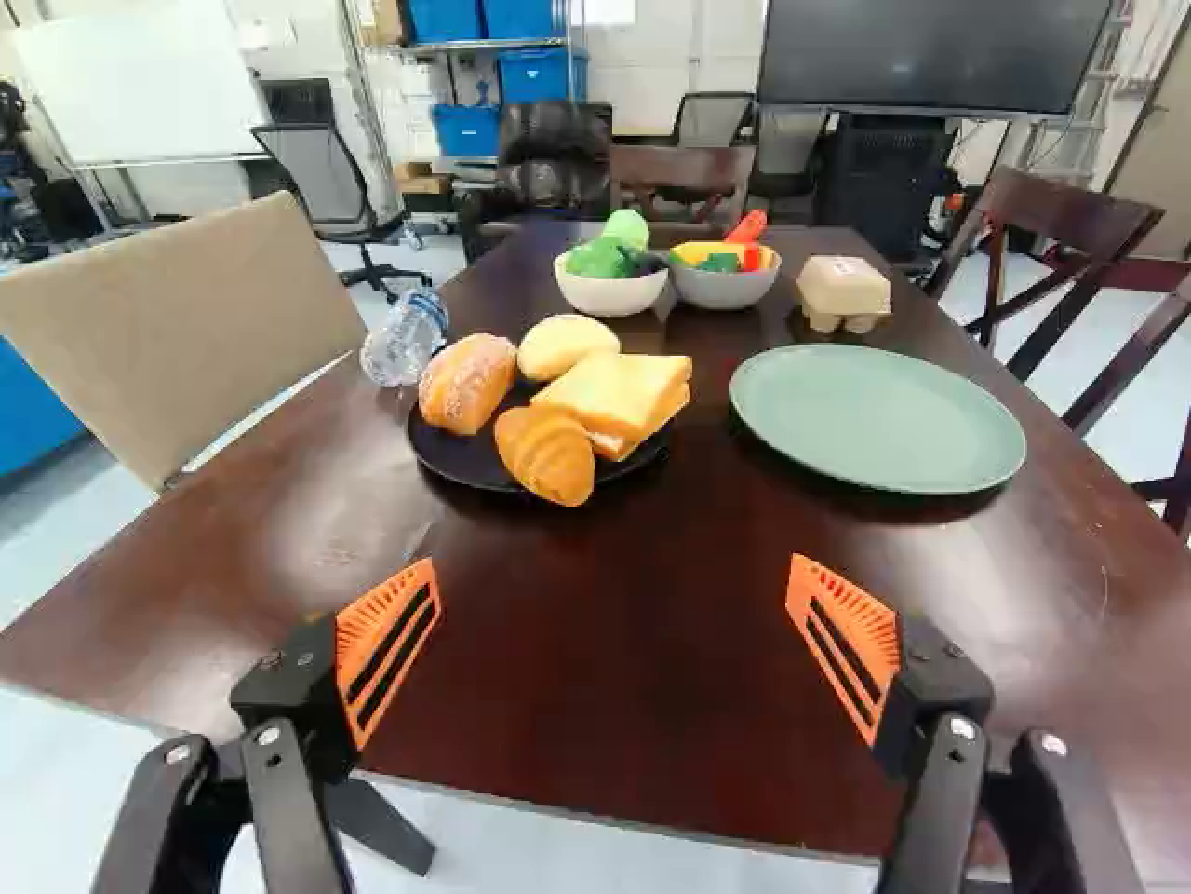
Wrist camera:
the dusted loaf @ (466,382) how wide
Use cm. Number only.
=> 7.0
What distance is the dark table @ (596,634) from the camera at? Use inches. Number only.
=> 10.1
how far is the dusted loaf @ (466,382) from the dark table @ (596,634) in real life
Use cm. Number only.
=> 24.7
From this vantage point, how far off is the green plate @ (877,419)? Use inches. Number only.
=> 16.3
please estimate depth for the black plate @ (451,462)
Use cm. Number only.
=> 36.8
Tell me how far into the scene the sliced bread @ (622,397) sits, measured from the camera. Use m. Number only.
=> 0.375
